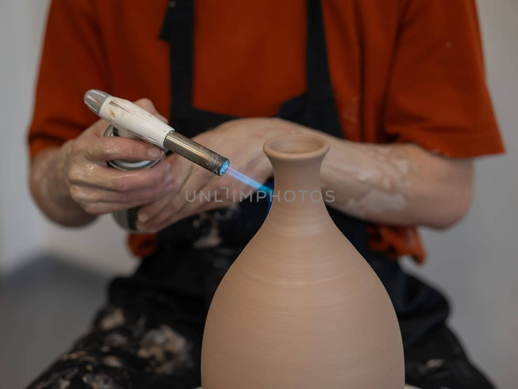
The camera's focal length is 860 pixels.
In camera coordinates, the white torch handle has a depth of 88.7 centimeters.
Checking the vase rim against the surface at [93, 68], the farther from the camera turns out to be the surface at [93, 68].
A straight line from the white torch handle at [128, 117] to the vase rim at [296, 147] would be 17.5 centimeters long.
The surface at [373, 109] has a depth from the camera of 120.6 centimeters.
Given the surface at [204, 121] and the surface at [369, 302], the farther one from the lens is the surface at [204, 121].
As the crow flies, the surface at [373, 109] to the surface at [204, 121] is 23.8 centimeters.
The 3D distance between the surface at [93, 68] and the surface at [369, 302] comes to 63.5 centimeters.
